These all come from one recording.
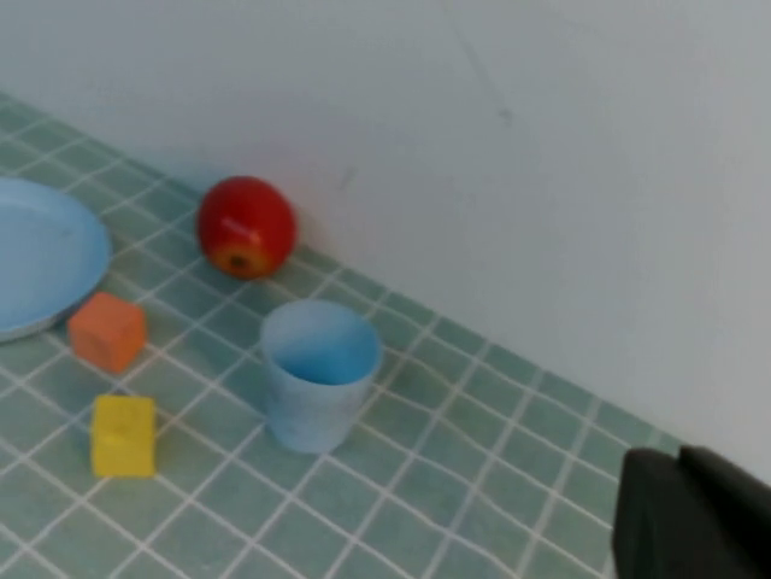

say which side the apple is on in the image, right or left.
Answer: left
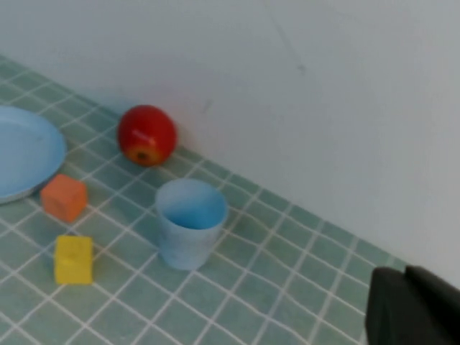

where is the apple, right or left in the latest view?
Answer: left
